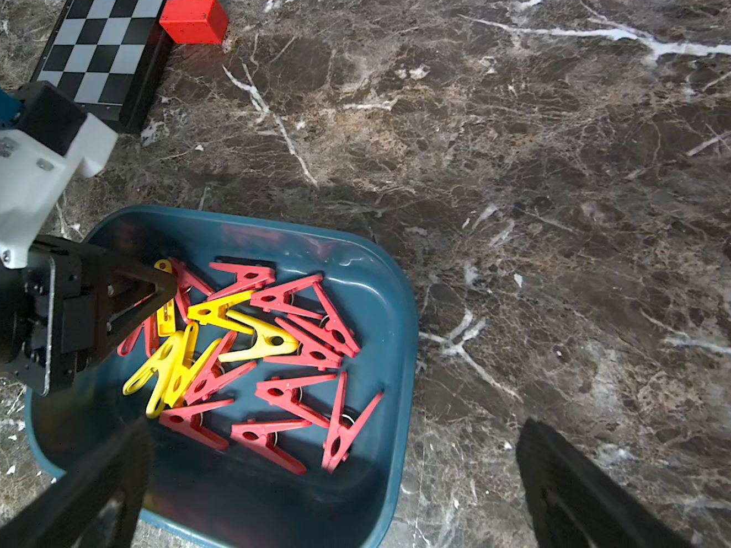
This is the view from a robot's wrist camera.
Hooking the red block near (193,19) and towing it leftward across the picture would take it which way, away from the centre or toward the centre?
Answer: Away from the centre
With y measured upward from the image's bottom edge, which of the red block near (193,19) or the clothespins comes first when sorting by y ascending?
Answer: The clothespins
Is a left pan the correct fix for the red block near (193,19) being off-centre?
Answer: Yes
